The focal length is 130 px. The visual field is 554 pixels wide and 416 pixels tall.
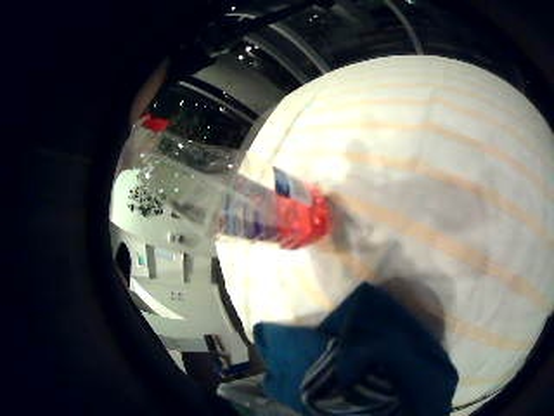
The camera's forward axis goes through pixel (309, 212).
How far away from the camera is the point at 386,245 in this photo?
0.12 metres

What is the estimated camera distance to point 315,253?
169mm

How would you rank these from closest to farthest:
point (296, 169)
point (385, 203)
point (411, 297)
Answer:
point (411, 297), point (385, 203), point (296, 169)

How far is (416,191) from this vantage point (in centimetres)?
11.2

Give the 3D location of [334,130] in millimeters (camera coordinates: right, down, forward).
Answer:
(46, -152, 216)

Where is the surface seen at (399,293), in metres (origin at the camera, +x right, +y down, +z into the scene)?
(0.084, 0.077, 0.095)

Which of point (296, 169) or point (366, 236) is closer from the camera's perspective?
point (366, 236)

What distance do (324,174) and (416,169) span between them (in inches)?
5.13

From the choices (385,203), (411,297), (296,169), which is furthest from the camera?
(296,169)

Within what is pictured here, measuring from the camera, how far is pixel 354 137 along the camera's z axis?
0.18 metres

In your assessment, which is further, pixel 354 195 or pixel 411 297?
pixel 354 195

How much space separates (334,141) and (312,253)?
7.36 inches

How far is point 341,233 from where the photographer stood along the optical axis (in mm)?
157

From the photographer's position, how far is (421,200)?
0.351 feet

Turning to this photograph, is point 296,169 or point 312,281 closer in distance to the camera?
point 312,281

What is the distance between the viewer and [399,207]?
0.401ft

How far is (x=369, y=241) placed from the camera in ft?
0.44

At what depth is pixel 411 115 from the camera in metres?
0.13

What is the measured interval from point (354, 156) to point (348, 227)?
4.06 inches

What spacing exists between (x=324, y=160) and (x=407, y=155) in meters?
0.13

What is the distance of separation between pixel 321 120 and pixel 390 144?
18.3cm

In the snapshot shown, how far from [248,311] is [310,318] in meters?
0.18

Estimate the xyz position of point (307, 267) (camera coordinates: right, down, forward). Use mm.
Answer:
(-4, 75, 170)
